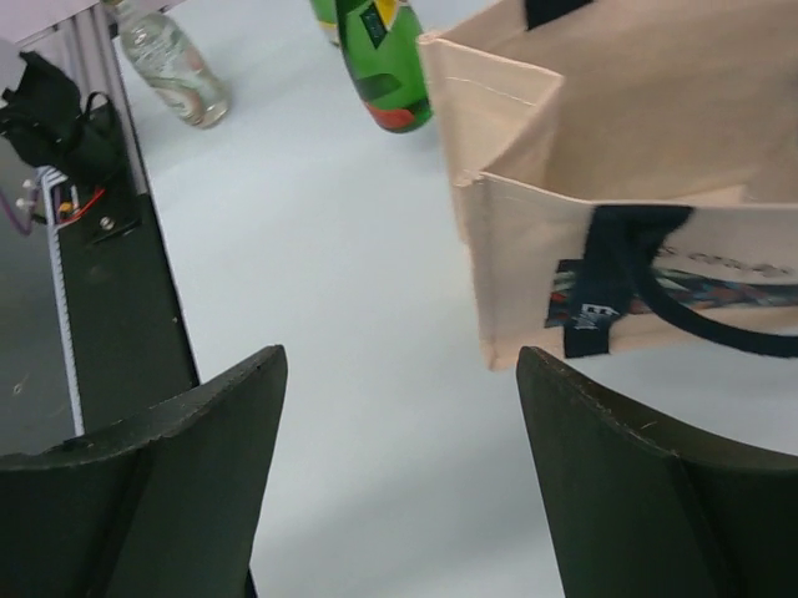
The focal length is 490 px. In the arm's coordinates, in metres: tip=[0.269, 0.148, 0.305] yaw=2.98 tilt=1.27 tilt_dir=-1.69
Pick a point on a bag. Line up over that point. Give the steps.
Bag: pixel (616, 130)
Where the gripper would land: (452, 444)
Error right in the picture ≈ 0.139 m
Error up in the picture ≈ 0.215 m
Picture right, in the arm's axes = (cos(yaw), sin(yaw)) = (cos(2.98), sin(2.98)) = (-0.987, 0.161)
Picture up, in the arm's axes = (-sin(yaw), cos(yaw)) = (-0.161, -0.987)
Move = error right × picture right + error up × picture up = 0.139 × (-0.987, 0.161) + 0.215 × (-0.161, -0.987) = (-0.172, -0.190) m
New position = tip + move = (0.269, 0.148) + (-0.172, -0.190) = (0.097, -0.042) m
Length of the move = √((-0.172)² + (-0.190)²) = 0.256 m
Lined up before moving (within 0.02 m)? 0.256 ≥ 0.02, so no
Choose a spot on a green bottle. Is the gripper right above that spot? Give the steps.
Green bottle: pixel (378, 30)
Where the gripper would land: (452, 444)
Error right in the picture ≈ -0.038 m
Error up in the picture ≈ 0.299 m
Picture right, in the arm's axes = (cos(yaw), sin(yaw)) = (cos(2.98), sin(2.98)) = (-0.987, 0.161)
Picture up, in the arm's axes = (-sin(yaw), cos(yaw)) = (-0.161, -0.987)
Move = error right × picture right + error up × picture up = -0.038 × (-0.987, 0.161) + 0.299 × (-0.161, -0.987) = (-0.011, -0.301) m
New position = tip + move = (0.269, 0.148) + (-0.011, -0.301) = (0.258, -0.153) m
Length of the move = √((-0.011)² + (-0.301)²) = 0.301 m
Lined up (within 0.02 m)? 0.301 ≥ 0.02, so no
